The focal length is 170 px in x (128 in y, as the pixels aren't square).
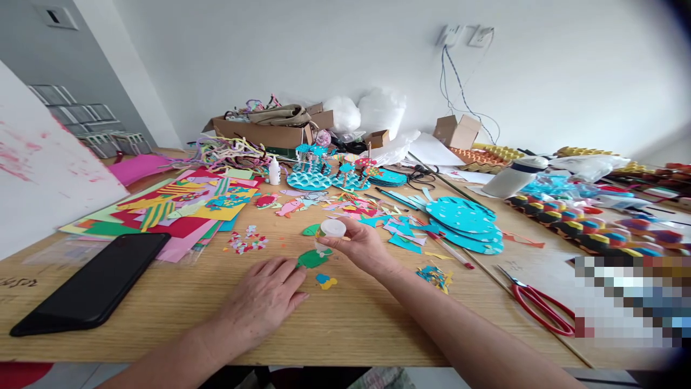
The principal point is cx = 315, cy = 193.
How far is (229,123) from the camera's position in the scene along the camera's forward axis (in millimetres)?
579

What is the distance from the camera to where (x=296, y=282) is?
22.7 centimetres

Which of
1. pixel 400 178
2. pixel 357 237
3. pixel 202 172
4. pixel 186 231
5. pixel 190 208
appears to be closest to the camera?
pixel 357 237

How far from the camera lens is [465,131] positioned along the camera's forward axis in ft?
3.204

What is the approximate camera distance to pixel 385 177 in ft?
1.988

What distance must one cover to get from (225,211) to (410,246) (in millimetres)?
401

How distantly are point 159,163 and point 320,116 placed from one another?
0.704 m

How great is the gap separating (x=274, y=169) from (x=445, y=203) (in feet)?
1.683

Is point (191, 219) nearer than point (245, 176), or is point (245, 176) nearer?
point (191, 219)

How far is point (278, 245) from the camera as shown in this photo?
31.6 cm

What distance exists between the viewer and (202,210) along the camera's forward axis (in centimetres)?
36.4

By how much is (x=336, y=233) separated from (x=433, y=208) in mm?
375

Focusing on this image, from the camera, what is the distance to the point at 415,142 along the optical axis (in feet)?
3.486

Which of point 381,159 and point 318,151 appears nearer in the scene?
point 318,151

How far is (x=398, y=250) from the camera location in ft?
1.087

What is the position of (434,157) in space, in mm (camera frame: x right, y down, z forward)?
(630, -256, 894)

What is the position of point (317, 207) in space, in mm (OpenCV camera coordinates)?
(5, 46, 436)

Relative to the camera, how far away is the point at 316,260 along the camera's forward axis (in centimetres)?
29.2

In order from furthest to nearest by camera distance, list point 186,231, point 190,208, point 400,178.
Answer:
point 400,178
point 190,208
point 186,231

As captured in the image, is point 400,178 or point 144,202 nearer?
point 144,202

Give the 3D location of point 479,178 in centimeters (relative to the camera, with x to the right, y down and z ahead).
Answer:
(73.6, -8.8, 75.8)

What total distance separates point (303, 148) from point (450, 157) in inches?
30.57

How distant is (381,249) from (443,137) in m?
1.141
